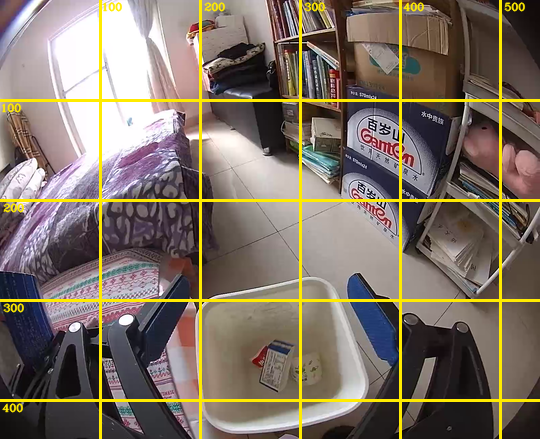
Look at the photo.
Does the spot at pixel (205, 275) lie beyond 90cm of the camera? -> no
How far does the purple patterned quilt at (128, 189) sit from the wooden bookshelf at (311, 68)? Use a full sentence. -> distance from the wooden bookshelf at (311, 68) to the purple patterned quilt at (128, 189) is roughly 84.4cm
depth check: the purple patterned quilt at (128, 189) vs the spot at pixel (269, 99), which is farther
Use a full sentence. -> Of the purple patterned quilt at (128, 189) and the spot at pixel (269, 99), the more distant from the viewpoint is the spot at pixel (269, 99).
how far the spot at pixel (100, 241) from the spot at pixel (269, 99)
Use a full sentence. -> A straight line from the spot at pixel (100, 241) to the spot at pixel (269, 99) would be 99.3cm long.
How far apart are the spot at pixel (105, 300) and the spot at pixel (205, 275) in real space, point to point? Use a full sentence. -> The distance separating the spot at pixel (105, 300) and the spot at pixel (205, 275) is roughly 37.3cm.
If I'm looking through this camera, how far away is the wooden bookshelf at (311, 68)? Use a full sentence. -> The z-distance from the camera to the wooden bookshelf at (311, 68) is 71.7cm.
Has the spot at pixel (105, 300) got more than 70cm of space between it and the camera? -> no
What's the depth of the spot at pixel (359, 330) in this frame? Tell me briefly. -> The depth of the spot at pixel (359, 330) is 46.7cm.
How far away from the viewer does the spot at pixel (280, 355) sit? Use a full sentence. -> The spot at pixel (280, 355) appears at a camera distance of 38.2cm.
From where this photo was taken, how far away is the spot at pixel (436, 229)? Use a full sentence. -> The spot at pixel (436, 229) appears at a camera distance of 51.8cm.
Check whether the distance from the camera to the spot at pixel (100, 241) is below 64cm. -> yes
